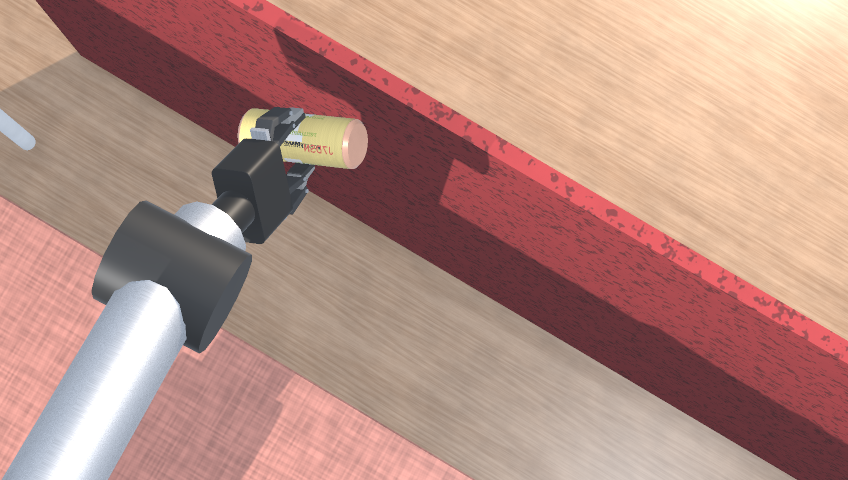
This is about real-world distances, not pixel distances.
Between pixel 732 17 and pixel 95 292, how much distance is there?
1.654 meters

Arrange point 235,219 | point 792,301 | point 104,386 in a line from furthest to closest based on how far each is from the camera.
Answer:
point 792,301 → point 235,219 → point 104,386

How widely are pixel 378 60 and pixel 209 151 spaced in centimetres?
33.2

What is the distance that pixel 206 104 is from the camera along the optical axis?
2.554m

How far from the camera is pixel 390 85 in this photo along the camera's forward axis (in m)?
1.681

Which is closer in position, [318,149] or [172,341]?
[172,341]

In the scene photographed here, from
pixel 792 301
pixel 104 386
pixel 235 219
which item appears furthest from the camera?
pixel 792 301

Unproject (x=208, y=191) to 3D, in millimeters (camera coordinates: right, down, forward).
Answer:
(-370, -83, 2861)

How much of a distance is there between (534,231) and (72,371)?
0.659m

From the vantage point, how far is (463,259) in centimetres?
256.1

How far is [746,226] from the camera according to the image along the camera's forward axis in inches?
112.65

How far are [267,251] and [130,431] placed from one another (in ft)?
4.502

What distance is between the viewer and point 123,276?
5.039 feet

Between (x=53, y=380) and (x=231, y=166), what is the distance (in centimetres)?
43.8

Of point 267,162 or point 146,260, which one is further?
point 267,162

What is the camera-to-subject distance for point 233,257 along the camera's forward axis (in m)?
1.554

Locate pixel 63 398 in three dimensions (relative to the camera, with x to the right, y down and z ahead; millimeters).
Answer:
(-317, 139, 1463)

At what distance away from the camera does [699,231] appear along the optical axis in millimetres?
2859

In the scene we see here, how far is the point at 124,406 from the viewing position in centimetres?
147.3

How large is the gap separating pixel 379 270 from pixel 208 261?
4.304 feet

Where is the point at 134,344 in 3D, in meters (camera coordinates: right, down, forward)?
(-0.260, 0.094, 1.495)

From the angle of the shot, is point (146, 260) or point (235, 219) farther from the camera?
point (235, 219)

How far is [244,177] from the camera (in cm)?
165.0
